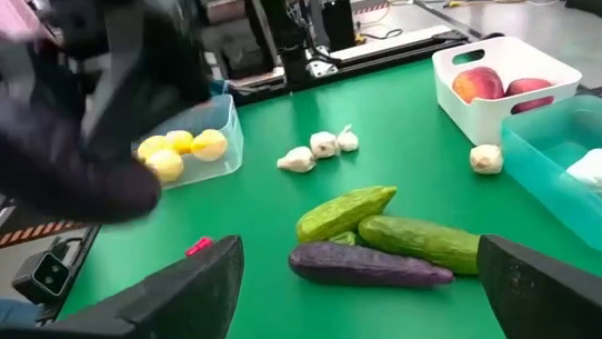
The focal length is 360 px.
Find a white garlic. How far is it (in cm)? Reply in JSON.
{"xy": [485, 153], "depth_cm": 47.5}
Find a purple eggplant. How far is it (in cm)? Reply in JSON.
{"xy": [330, 263], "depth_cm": 37.7}
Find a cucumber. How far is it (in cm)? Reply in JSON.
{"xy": [407, 237], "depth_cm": 38.8}
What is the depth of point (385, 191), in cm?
43.7
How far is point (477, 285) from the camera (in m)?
0.36
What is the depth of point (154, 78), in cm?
17.7
